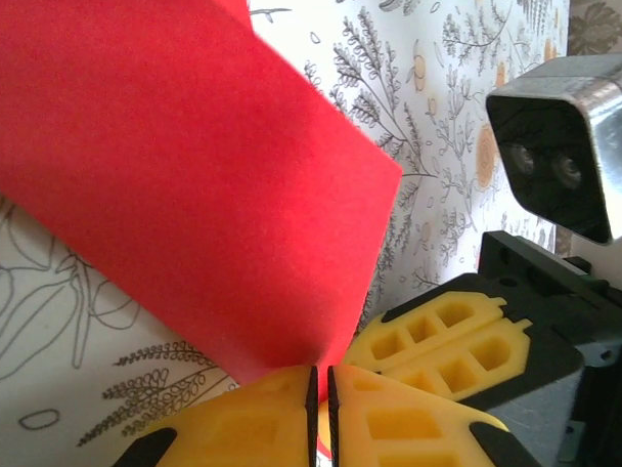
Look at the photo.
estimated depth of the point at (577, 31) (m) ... 0.50
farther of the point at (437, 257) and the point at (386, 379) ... point at (437, 257)
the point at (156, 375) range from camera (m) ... 0.08
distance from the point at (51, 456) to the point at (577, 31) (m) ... 0.65
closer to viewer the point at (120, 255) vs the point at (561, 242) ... point at (120, 255)
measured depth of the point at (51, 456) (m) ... 0.06
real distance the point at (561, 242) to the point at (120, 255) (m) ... 0.66
